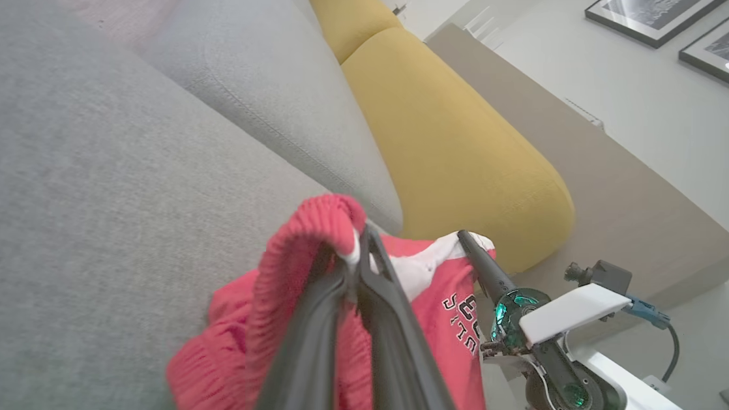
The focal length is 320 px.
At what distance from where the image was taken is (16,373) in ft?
0.266

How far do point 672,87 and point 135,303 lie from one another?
1.609 m

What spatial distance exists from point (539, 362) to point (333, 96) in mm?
666

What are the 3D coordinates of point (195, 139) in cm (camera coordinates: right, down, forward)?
(-11.9, -4.6, 22.0)

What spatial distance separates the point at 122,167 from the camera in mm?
152

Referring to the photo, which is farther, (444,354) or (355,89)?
(355,89)

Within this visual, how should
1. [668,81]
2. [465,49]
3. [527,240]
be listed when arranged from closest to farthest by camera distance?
[527,240] < [668,81] < [465,49]

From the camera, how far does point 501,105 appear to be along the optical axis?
3.973 feet

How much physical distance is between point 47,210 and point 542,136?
1.188 metres

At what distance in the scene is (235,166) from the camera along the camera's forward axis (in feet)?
0.784

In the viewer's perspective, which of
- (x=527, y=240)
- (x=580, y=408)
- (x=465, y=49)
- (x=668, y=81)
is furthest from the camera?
(x=465, y=49)

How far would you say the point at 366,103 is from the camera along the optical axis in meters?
1.188

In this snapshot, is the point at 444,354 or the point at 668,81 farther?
the point at 668,81

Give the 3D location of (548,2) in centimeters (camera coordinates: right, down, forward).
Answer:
(96.3, -106.2, 168.4)

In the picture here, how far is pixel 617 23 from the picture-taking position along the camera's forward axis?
1.349 m

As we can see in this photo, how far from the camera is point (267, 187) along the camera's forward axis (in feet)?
0.846

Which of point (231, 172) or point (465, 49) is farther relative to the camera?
point (465, 49)

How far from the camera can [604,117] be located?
1222mm

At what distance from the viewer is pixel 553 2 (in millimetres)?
1666

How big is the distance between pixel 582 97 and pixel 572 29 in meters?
0.443

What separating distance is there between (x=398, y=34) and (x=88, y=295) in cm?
147.7

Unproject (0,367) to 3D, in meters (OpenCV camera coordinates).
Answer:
(-0.103, 0.046, 0.079)

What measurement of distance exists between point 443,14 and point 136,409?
2.026 m
